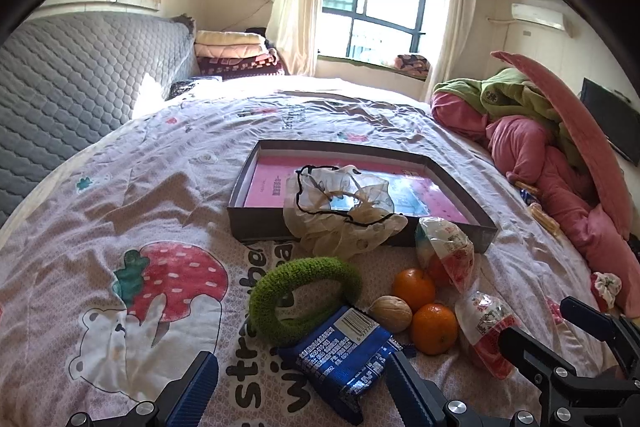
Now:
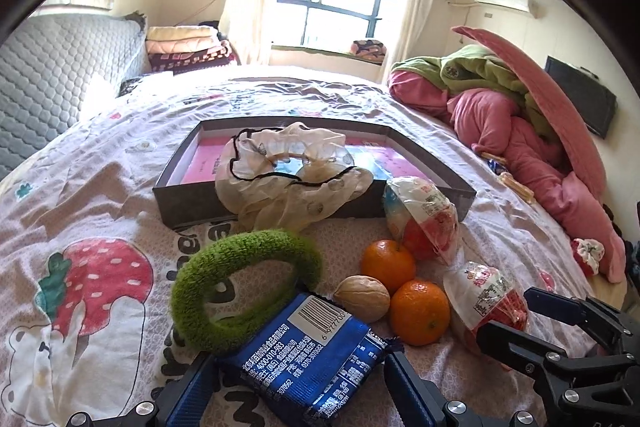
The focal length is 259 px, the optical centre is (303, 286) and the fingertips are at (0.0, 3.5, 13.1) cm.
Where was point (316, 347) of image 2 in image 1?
[352, 345]
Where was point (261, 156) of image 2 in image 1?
[320, 192]
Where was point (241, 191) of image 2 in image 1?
[305, 222]
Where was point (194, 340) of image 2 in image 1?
[265, 332]
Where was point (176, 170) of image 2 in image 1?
[242, 189]
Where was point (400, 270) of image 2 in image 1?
[422, 294]
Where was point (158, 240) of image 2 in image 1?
[230, 251]
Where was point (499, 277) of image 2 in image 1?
[499, 305]
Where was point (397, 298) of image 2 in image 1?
[417, 316]
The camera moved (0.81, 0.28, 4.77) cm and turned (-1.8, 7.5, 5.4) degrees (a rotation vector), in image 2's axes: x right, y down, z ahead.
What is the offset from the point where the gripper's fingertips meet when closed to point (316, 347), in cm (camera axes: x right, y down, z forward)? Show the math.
Match in image 1: (352, 345)
Lens distortion: too large to triangulate
Depth ≈ 10.8 cm
Right of the camera = (x - centre x) · depth / focal length = (316 - 303) · 10.8 / 259 = 0.5 cm
Down from the camera = (y - centre y) · depth / focal length = (347 - 286) · 10.8 / 259 = 2.5 cm
Offset = (right, down, depth) - fingertips = (0.5, 2.5, 10.8) - (0.0, 3.5, 13.1) = (0.5, -1.0, -2.3) cm
If I closed now, would that point be between the fingertips? maybe
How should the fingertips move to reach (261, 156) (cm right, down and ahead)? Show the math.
Match in image 1: (320, 192)
Lens distortion: too large to triangulate
Depth ≈ 15.8 cm
Right of the camera ≈ -2.9 cm
Down from the camera ≈ -8.8 cm
Offset = (right, down, depth) - fingertips = (-2.9, -8.8, 15.8) - (0.0, 3.5, 13.1) = (-2.9, -12.3, 2.7) cm
If I closed now, would that point be between the fingertips? no
